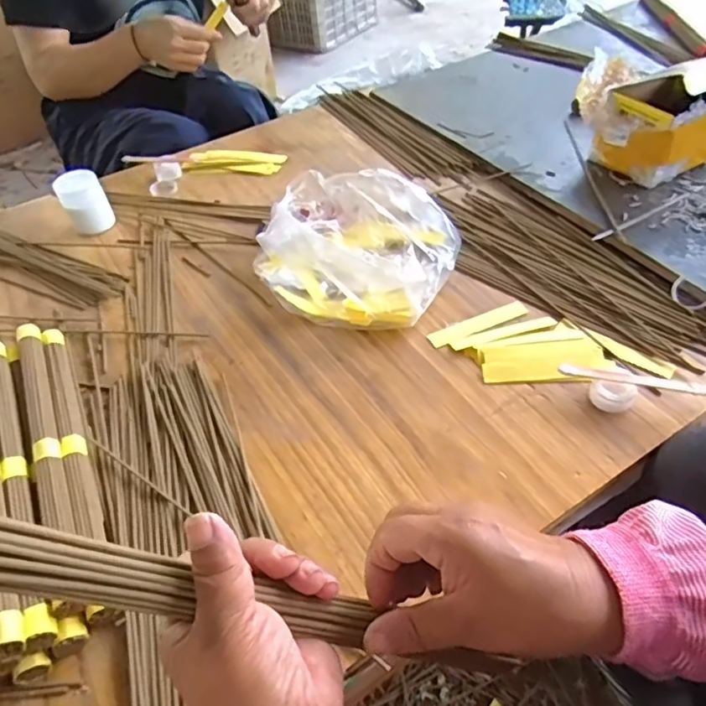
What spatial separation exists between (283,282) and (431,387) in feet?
0.655

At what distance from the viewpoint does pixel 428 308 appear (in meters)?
0.598

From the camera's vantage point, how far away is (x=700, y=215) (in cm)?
64.1

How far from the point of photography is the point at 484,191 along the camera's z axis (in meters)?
0.733

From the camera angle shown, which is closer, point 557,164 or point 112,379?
point 112,379

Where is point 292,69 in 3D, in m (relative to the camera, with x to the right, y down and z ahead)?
(-0.236, -1.101, 2.158)

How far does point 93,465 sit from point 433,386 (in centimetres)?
31.1

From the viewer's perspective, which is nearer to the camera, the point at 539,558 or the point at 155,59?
the point at 539,558

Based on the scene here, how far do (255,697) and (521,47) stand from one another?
110.1cm

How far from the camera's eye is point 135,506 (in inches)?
17.91

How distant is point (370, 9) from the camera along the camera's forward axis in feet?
7.818

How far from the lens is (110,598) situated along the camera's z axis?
23.5 cm

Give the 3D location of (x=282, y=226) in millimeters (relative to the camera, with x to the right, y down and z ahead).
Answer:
(-71, -127, 561)

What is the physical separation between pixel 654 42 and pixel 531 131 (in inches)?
14.65

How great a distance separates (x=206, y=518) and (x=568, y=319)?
44.6 cm

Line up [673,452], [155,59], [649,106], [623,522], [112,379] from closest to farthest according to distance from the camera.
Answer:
[623,522]
[673,452]
[112,379]
[649,106]
[155,59]

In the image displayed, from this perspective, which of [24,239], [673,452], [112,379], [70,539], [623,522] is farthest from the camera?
[24,239]

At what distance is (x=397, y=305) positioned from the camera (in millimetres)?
572

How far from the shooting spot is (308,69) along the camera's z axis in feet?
7.021

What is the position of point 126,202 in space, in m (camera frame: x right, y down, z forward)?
(-0.321, -0.213, 0.788)

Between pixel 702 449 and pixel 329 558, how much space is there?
0.308m

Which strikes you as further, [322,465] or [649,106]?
[649,106]

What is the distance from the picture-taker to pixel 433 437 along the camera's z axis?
1.612 ft
